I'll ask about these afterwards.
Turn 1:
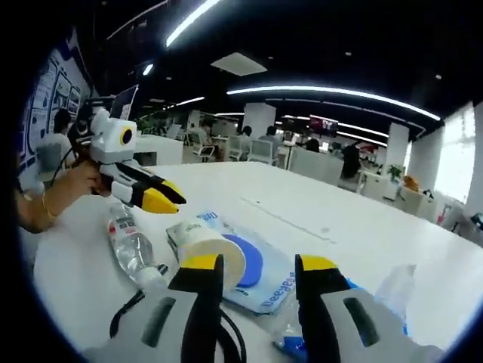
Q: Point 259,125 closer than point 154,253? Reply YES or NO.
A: NO
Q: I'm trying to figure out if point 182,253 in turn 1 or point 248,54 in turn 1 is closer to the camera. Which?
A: Closer: point 182,253 in turn 1
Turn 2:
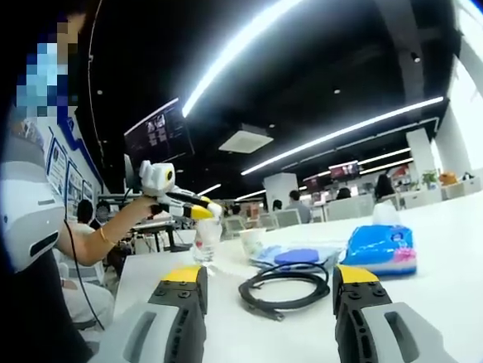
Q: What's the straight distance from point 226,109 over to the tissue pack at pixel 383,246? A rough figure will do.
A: They're about 347 centimeters apart.
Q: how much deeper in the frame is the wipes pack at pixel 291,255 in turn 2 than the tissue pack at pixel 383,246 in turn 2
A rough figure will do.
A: Close to 19 centimeters.
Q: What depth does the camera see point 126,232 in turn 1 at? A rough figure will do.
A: About 14 centimeters from the camera.
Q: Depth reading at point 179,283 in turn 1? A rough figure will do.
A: 6 centimeters, roughly.
